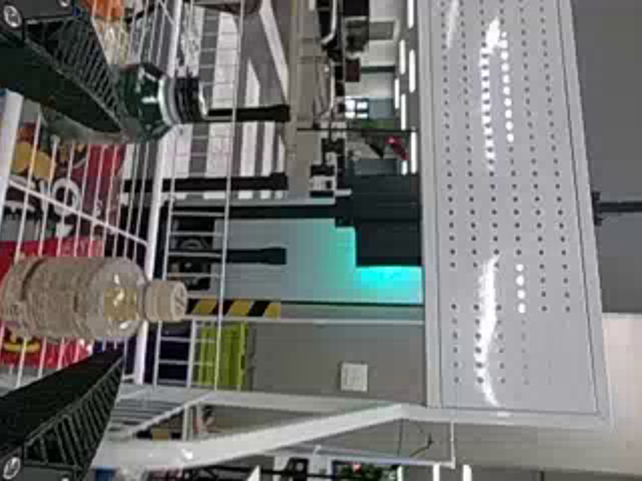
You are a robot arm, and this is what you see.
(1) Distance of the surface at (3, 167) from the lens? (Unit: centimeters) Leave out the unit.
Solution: 30.2
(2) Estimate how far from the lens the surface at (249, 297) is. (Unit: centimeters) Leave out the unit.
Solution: 224.1
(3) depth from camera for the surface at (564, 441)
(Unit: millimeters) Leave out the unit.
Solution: 1955
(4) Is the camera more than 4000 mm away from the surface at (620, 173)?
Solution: No
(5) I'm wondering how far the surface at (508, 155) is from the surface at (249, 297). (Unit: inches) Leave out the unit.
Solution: 72.7
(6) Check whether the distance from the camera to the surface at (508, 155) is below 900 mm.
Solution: Yes
